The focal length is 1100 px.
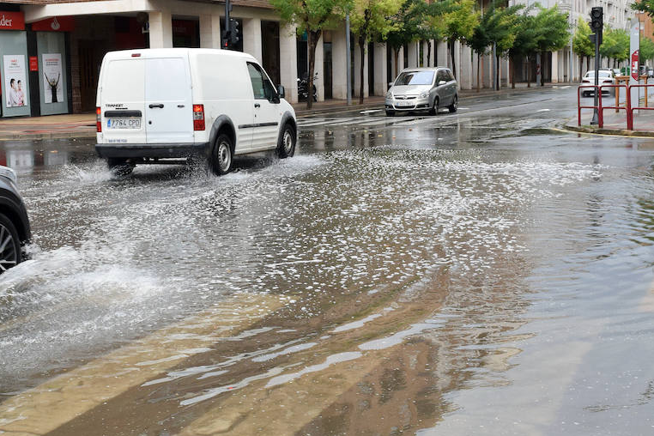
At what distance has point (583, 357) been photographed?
6081 millimetres

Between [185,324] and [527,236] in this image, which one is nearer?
[185,324]

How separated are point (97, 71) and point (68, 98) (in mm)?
2115

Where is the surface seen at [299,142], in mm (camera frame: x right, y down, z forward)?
(-641, -1708, 25104)

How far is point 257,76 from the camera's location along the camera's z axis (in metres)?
18.8

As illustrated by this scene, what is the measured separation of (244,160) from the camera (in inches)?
786

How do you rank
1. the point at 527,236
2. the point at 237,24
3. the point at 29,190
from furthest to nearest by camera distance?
the point at 237,24 > the point at 29,190 > the point at 527,236

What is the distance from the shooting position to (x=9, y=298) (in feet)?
25.0

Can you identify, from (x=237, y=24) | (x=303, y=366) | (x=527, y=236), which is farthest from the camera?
(x=237, y=24)

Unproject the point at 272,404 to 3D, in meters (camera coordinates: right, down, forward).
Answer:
(-0.26, 0.89, 5.24)

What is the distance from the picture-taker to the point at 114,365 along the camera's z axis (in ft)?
19.6

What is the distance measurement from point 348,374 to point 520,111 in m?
35.7

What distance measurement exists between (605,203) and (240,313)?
6899 mm

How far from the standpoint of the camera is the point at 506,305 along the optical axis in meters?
7.47

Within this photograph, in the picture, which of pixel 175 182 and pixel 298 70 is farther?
pixel 298 70

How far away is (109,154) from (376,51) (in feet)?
153

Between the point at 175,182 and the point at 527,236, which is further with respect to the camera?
the point at 175,182

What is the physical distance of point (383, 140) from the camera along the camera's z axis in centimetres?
2507

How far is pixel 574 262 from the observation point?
9.10 m

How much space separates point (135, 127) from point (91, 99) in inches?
1099

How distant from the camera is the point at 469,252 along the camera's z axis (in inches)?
378

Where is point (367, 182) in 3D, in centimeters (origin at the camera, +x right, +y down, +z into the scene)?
(57, -50, 1546)

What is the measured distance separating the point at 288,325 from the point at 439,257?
2.73 m
